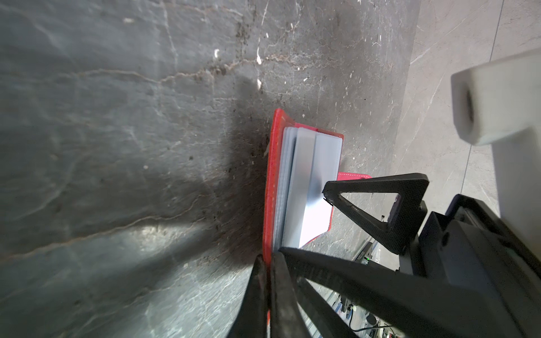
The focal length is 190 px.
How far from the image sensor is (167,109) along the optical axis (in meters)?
0.076

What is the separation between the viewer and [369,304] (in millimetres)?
71

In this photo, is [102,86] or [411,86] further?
[411,86]

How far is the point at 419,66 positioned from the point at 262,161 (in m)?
0.742

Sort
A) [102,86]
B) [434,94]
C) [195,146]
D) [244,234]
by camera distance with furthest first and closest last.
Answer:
[434,94]
[244,234]
[195,146]
[102,86]

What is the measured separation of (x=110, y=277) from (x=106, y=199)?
0.028m

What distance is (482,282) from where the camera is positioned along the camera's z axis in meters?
0.070

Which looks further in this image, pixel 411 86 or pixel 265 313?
pixel 411 86

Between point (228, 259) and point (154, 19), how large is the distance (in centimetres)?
11.4

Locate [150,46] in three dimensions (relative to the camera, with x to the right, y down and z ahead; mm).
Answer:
(-43, -39, 68)

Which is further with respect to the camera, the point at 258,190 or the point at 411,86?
the point at 411,86

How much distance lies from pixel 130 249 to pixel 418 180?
18.2 centimetres

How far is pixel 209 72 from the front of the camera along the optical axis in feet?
0.285

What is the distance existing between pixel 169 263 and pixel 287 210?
0.223 feet

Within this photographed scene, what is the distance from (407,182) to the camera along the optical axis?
0.482 ft

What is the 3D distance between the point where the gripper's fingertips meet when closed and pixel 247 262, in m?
0.039

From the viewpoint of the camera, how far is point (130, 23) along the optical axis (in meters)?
0.063

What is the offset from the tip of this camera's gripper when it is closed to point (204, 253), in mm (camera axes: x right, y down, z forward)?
(-34, -5, 6)

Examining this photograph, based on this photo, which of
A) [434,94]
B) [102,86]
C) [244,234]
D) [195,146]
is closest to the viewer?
[102,86]

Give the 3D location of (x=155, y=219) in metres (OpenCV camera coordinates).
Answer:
(-0.048, 0.023, 0.079)

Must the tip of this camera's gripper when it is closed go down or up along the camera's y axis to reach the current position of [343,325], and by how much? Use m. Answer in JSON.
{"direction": "down", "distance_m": 0.021}

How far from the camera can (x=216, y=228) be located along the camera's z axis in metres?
0.104

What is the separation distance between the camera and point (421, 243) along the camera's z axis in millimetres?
146

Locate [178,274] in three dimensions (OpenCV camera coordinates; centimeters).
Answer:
(-4.4, 5.1, 9.1)

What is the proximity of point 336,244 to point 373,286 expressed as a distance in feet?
0.751

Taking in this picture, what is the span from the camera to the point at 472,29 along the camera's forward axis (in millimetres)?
536

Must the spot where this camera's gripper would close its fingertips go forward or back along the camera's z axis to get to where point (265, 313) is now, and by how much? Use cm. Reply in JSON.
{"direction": "back", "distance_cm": 3.1}
